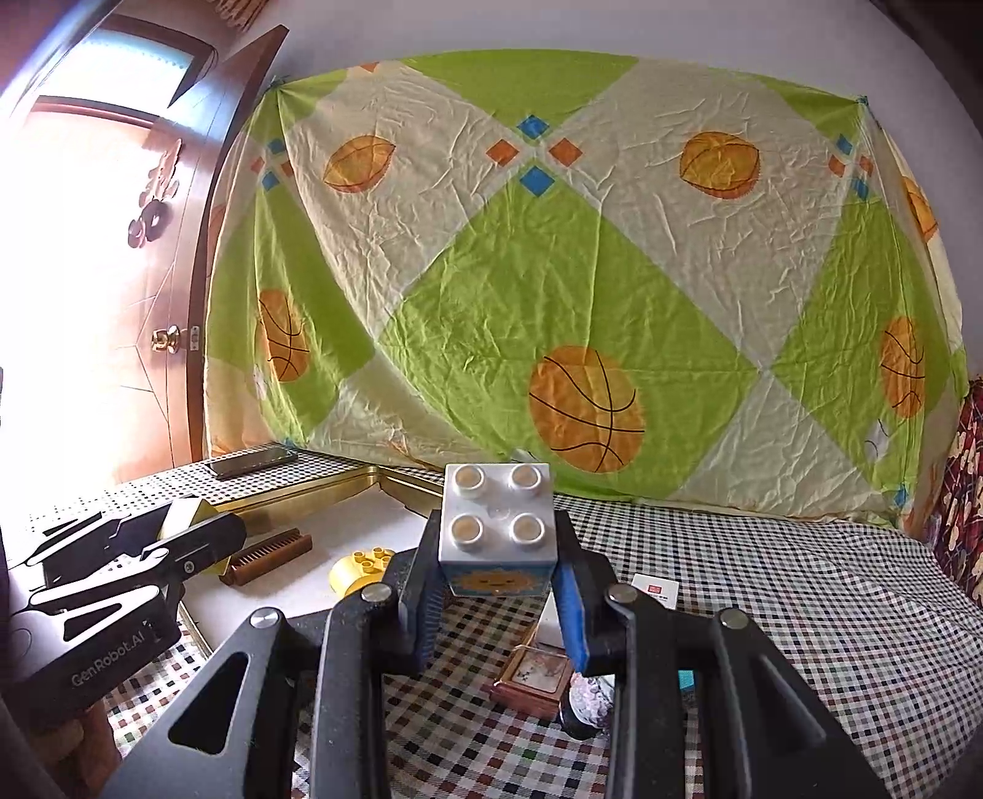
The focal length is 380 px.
(1) Judging by the image, how wide do you think the white brick is?
[A] 3.1 cm [B] 6.6 cm
Solution: A
(2) Give the depth of the tin relative to the camera.
[A] 43.4 cm [B] 20.8 cm
Solution: A
(3) Please tell me the depth of the comb as seen from the camera.
[A] 26.6 cm [B] 16.9 cm [C] 41.8 cm
Solution: A
